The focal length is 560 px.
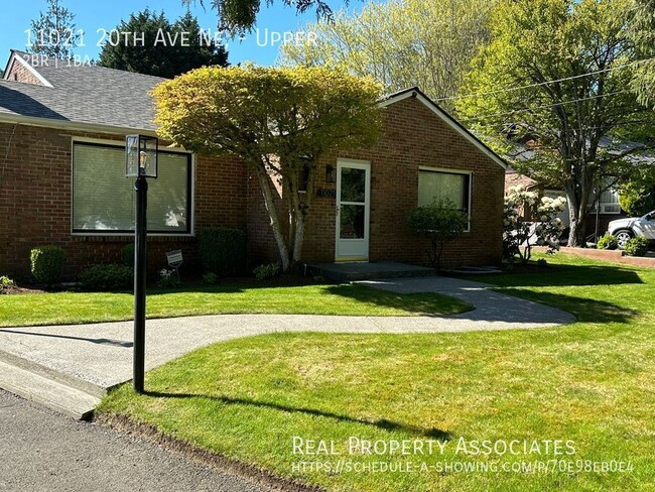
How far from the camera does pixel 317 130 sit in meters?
9.44

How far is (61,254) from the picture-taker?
9672mm

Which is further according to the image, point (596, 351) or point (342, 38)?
point (342, 38)

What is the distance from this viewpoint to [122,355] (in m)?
5.31

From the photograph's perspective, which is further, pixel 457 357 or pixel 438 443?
pixel 457 357

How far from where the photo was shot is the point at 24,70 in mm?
14570

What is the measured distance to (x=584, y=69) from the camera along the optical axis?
17609mm

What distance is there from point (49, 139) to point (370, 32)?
65.1 feet

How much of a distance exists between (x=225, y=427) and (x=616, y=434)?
8.29 feet

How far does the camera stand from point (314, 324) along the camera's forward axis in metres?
6.82

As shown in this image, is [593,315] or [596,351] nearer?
[596,351]

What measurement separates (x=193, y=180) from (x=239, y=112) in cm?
311

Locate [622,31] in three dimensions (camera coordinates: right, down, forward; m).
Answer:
(6.96, -5.06, 13.12)

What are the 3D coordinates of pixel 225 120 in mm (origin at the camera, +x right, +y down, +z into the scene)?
(-1732, -2125, 9406)

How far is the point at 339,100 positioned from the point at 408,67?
1893 cm

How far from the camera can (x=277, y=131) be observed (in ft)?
33.4

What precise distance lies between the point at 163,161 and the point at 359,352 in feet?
25.3

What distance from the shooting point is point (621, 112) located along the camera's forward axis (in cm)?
1759

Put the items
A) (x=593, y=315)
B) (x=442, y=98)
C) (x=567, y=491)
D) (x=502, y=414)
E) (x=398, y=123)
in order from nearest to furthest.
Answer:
1. (x=567, y=491)
2. (x=502, y=414)
3. (x=593, y=315)
4. (x=398, y=123)
5. (x=442, y=98)

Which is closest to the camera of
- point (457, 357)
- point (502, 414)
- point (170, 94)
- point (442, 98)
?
point (502, 414)

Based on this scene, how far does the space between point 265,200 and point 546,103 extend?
12248 mm

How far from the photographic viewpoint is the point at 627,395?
14.1 ft

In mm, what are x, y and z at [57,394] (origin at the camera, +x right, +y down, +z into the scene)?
(-2186, 1205, 4504)
